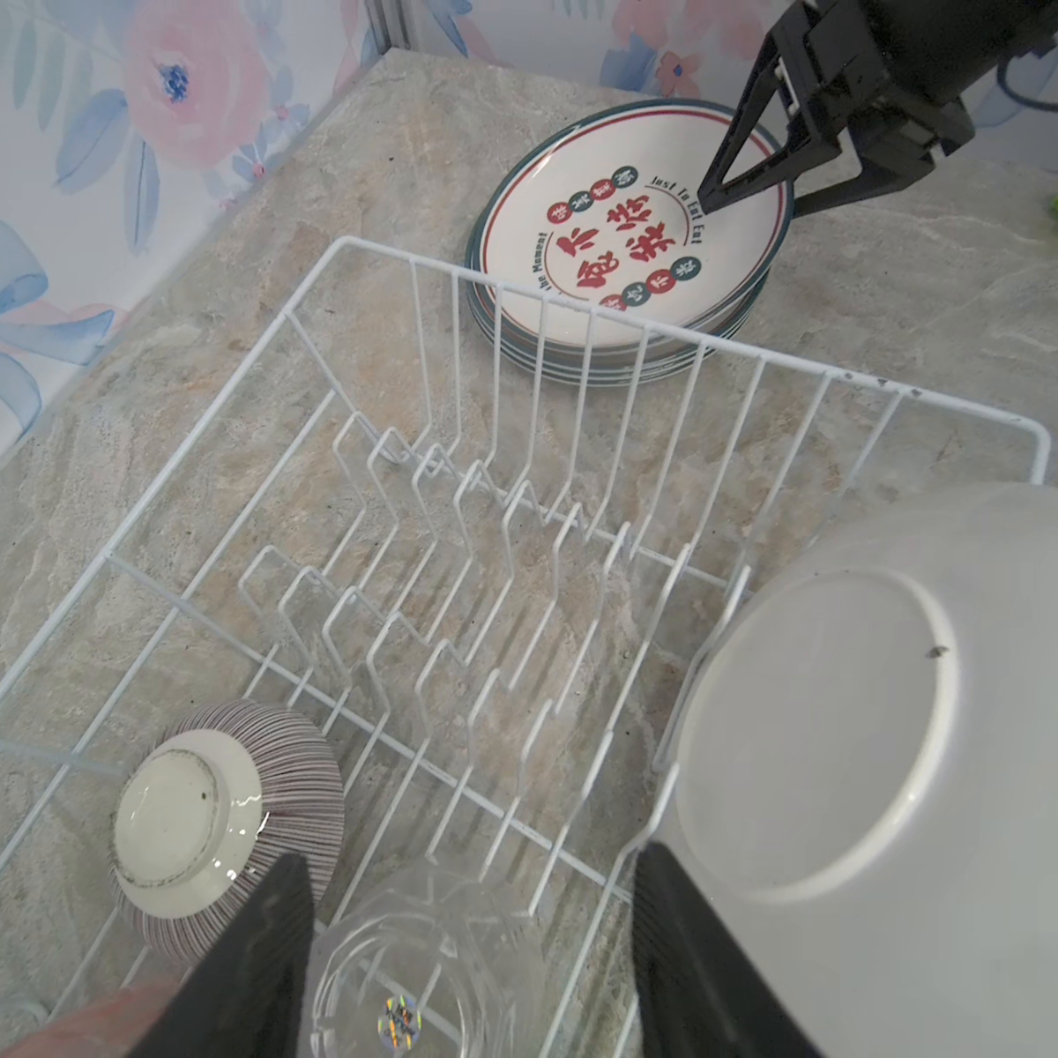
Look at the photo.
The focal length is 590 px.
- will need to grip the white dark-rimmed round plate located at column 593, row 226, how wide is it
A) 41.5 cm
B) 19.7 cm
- B
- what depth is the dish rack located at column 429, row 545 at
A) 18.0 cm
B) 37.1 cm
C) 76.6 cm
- B
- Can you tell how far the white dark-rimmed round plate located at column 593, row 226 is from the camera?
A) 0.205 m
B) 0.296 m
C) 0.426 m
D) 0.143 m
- C
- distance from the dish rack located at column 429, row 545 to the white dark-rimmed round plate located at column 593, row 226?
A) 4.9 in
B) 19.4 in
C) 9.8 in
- C
